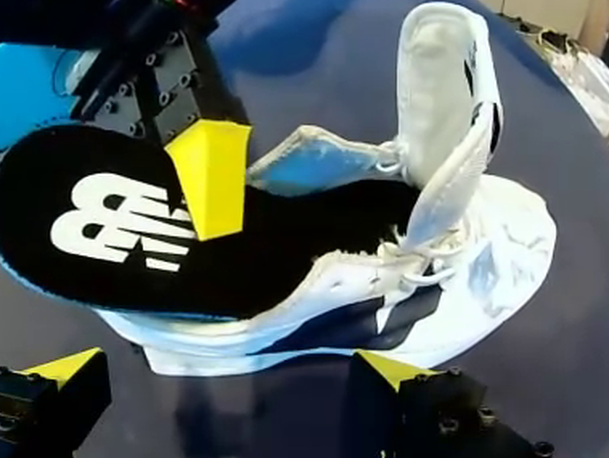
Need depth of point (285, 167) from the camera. ~14.5 centimeters
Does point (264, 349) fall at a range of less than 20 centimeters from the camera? yes
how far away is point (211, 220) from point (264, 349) ~7.1 centimeters
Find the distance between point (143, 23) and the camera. ~10.6 centimeters
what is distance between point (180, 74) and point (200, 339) ~10.3 centimeters
